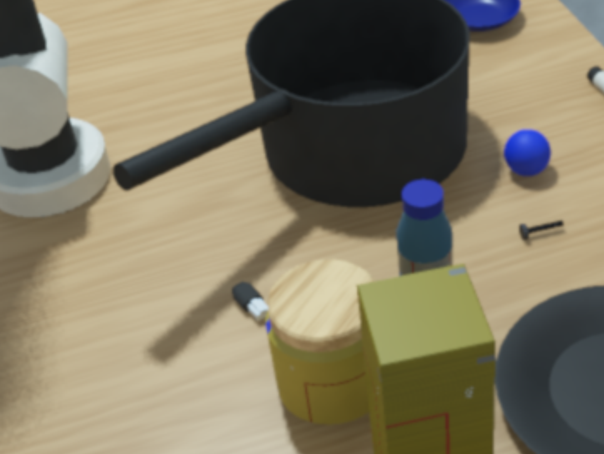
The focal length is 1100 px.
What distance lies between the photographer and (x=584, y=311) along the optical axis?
84.5 centimetres

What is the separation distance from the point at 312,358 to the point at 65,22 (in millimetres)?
656

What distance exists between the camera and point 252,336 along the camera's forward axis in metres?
0.88

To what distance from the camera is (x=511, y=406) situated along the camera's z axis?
30.83 inches

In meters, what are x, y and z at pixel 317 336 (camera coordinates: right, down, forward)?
(0.011, 0.073, 0.747)

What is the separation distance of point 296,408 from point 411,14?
0.43 m

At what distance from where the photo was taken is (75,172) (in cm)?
100.1

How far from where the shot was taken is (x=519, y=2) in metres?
1.17

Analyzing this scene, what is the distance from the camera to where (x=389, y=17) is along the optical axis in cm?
106.2

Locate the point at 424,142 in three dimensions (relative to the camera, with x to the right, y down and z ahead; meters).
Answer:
(0.106, -0.073, 0.946)

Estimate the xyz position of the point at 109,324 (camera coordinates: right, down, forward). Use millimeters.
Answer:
(-153, 78, 908)

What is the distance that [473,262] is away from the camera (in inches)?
35.97

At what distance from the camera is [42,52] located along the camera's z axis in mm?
947

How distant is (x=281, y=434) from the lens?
807mm
